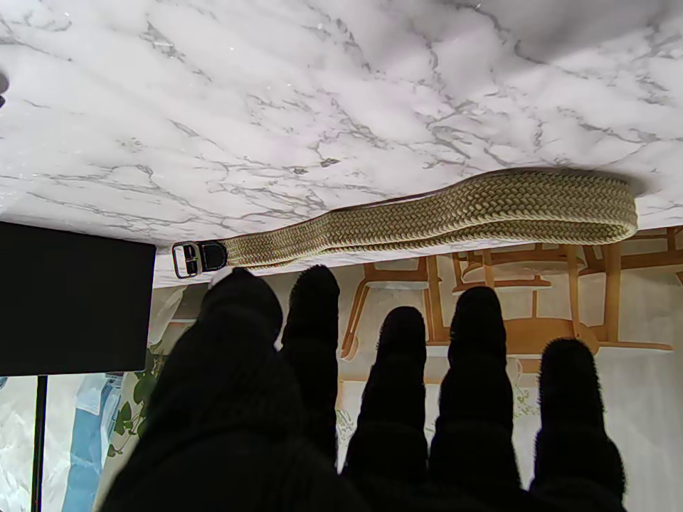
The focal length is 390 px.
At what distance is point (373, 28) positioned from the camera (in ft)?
0.457

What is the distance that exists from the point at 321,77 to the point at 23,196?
0.289m

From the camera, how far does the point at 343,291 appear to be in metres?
0.752

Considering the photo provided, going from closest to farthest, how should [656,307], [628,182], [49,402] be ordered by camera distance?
[628,182] < [656,307] < [49,402]

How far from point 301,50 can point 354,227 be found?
0.579ft

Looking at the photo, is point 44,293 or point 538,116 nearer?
point 538,116

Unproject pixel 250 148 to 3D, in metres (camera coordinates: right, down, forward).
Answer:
(-0.052, -0.062, 0.234)

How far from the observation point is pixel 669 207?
11.57 inches

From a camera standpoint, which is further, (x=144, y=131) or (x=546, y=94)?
(x=144, y=131)

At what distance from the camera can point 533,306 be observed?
0.589 meters

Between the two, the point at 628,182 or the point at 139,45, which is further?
the point at 628,182

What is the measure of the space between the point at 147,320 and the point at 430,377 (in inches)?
16.73

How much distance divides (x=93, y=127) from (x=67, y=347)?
0.293m

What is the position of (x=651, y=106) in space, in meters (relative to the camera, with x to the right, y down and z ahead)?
(0.145, -0.070, 0.171)

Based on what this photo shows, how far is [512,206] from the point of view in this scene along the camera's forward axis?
239mm

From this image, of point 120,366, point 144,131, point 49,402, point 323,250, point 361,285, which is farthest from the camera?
point 49,402

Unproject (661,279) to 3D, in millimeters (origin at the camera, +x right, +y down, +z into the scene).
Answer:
(467, 34, 523)

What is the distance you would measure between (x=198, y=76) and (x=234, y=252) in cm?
27.9

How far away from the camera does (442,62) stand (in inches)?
6.08

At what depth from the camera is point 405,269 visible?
70.5 cm

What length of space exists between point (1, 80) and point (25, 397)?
271.8cm

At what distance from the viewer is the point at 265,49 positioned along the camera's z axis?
0.503ft

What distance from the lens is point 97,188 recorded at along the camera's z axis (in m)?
0.304
